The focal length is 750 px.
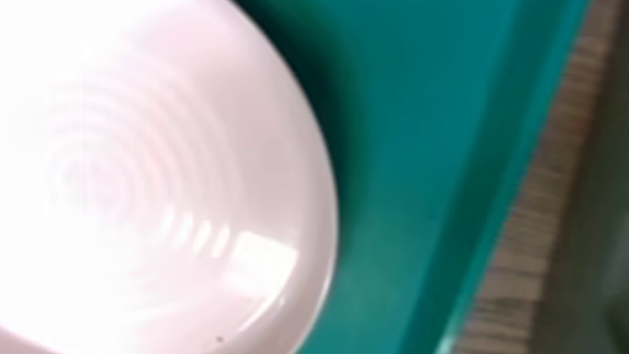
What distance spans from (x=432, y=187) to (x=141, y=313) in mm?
123

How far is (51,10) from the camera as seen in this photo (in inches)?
9.75

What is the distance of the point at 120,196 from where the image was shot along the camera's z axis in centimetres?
27.2

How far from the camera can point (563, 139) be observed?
0.24m

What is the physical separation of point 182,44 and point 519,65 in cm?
10.8

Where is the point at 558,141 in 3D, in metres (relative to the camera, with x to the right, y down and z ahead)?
(0.080, -0.012, 0.242)

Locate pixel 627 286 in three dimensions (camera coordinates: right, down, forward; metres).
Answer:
(0.078, 0.027, 0.182)

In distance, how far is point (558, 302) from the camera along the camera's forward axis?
23.9cm

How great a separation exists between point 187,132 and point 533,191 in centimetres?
12.0

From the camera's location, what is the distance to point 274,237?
10.42 inches

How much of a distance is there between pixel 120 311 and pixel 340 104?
0.12 metres

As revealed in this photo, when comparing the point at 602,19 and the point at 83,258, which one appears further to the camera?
the point at 83,258

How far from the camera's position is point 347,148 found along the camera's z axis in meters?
0.25

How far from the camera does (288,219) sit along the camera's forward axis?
0.26m

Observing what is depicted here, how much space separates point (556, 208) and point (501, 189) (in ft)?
0.10

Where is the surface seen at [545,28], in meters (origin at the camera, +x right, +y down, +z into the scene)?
(0.069, -0.044, 0.220)

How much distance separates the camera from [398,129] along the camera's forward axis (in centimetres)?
24.6

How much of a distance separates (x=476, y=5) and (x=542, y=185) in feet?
0.21

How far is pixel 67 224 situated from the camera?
0.918 feet

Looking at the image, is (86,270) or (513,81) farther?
(86,270)
